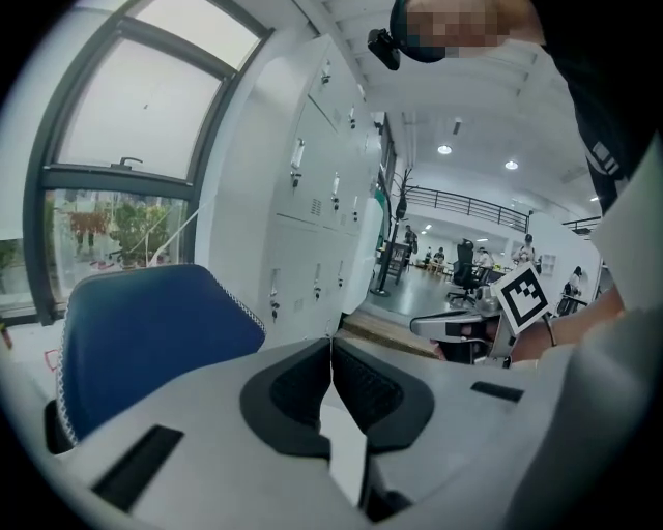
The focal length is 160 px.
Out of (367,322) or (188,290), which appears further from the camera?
(367,322)

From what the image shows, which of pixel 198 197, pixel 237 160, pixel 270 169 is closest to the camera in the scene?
pixel 270 169

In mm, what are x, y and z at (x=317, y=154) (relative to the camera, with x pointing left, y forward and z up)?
(51, 549, 430)

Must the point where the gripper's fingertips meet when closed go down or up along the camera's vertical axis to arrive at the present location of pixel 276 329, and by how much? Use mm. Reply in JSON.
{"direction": "down", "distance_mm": 227}

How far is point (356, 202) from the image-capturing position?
40.10 inches

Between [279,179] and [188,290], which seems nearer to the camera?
[188,290]

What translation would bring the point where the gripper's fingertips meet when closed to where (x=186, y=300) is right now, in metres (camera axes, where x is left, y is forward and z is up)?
(0.299, 0.138, -0.024)

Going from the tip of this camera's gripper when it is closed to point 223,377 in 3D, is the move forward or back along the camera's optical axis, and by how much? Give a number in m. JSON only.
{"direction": "back", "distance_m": 0.052}

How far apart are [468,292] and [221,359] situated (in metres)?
3.43

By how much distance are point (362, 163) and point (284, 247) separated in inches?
32.43

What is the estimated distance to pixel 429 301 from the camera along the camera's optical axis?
210.6 cm

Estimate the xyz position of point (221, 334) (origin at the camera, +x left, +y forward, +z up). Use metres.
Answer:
(0.249, 0.297, -0.165)

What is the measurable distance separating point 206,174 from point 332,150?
762 millimetres

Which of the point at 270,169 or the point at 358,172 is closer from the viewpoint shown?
the point at 270,169

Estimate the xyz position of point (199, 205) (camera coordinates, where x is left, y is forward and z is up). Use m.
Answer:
(0.793, 0.757, 0.349)

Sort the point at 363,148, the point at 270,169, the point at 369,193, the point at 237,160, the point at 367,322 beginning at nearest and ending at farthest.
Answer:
the point at 270,169, the point at 237,160, the point at 363,148, the point at 369,193, the point at 367,322

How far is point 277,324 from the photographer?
605mm

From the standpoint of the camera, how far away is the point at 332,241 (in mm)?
849

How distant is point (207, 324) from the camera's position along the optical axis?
0.28 meters

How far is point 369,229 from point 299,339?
96.9 centimetres

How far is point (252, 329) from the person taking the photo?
363 millimetres

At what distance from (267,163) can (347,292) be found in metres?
1.14

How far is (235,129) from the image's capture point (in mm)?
554

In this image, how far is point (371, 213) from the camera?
123.9cm

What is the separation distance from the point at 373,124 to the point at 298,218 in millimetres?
1074

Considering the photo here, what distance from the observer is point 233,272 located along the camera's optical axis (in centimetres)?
55.1

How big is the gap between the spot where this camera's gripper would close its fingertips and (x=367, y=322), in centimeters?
150.1
